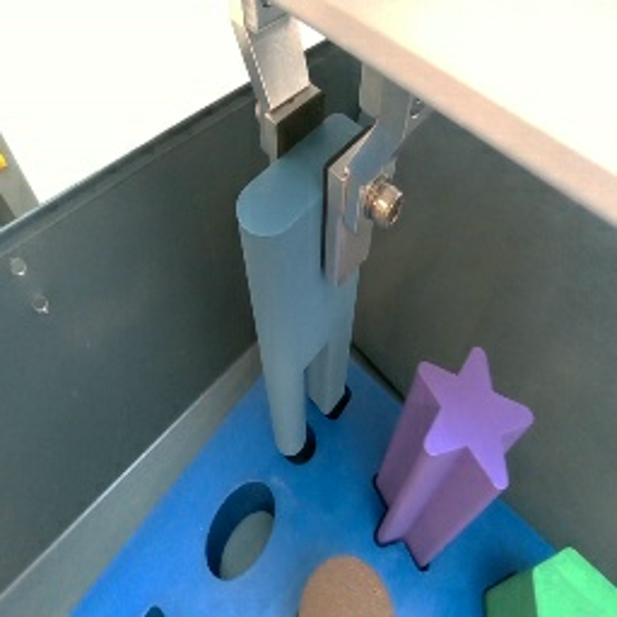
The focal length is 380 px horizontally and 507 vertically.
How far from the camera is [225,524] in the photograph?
235 mm

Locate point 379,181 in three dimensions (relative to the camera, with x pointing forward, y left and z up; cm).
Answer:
(11.6, -2.4, 2.9)

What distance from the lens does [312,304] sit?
0.525 ft

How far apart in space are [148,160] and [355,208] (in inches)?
6.11

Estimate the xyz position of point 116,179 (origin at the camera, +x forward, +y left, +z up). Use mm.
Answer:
(215, 106, 56)

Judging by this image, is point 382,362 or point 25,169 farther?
point 382,362

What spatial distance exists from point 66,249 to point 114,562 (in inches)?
5.26

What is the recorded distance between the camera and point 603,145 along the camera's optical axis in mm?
56

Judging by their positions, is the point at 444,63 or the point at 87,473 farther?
the point at 87,473

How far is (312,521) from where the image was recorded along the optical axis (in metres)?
0.22

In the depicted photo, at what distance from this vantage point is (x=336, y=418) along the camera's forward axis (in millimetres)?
250

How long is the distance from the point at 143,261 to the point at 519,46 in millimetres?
226

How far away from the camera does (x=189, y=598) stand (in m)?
0.20

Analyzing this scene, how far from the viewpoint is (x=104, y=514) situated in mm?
265

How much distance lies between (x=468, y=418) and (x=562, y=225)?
0.17 meters

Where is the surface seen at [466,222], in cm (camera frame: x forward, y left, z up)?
(27.3, -12.0, 4.7)

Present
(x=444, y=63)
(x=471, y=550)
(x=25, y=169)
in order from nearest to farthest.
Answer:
1. (x=444, y=63)
2. (x=471, y=550)
3. (x=25, y=169)

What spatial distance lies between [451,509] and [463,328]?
0.14m

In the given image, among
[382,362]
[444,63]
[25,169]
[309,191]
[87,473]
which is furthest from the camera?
[382,362]

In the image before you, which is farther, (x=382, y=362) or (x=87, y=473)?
(x=382, y=362)

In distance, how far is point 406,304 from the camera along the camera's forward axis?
300 mm

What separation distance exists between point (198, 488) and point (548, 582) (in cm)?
18.0

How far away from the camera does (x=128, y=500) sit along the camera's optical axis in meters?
0.27
